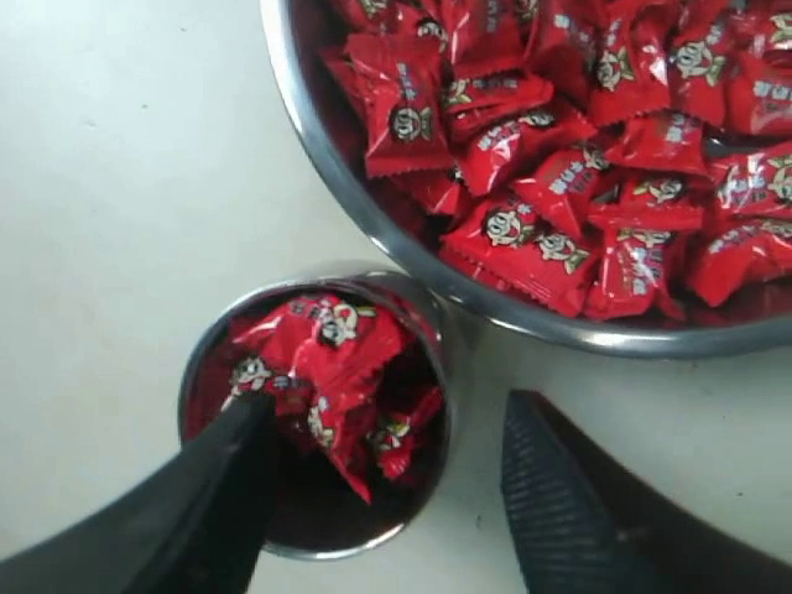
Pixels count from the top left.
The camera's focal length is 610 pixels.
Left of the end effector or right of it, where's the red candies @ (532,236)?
right

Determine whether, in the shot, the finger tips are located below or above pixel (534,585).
above

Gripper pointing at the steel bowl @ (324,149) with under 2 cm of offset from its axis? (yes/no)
no

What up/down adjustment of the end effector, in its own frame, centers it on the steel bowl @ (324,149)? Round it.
up by 4 cm

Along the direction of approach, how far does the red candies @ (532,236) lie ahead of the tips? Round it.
8 cm

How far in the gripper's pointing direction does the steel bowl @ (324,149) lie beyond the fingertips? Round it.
8 cm

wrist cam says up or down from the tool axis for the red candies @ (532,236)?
up

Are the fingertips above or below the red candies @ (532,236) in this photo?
below

